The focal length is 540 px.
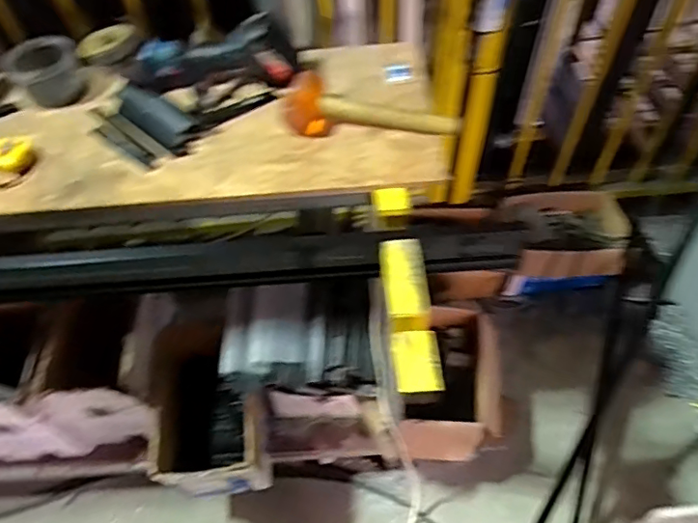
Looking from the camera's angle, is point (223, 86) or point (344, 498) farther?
point (344, 498)

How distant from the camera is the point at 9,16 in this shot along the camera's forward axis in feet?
3.857

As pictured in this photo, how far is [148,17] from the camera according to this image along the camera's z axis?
1181mm

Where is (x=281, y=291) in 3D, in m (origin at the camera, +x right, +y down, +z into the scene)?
(-0.147, 0.066, 1.169)

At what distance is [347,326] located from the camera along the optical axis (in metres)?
1.159

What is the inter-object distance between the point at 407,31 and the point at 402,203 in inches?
28.17

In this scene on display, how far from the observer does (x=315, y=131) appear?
0.892 metres

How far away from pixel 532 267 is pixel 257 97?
1.062m

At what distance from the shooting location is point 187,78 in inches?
39.36

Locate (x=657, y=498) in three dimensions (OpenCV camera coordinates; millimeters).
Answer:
(806, 618, 1407)

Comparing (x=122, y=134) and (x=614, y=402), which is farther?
(x=614, y=402)

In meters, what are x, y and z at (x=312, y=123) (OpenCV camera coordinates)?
(-0.060, -0.228, 0.883)

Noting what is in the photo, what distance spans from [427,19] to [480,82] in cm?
21.3

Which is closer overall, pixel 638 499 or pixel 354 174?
pixel 354 174

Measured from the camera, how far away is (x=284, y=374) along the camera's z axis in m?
1.102

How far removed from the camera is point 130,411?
4.109ft

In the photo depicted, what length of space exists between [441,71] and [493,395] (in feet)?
2.771

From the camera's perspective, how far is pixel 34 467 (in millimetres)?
1404

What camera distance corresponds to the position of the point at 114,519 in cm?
146.6

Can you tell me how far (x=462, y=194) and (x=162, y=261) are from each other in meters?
1.079

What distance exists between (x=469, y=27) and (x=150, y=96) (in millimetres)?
739

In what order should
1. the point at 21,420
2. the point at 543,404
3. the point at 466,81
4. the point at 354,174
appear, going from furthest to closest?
the point at 543,404
the point at 466,81
the point at 21,420
the point at 354,174

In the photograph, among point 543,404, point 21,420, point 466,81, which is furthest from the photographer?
point 543,404
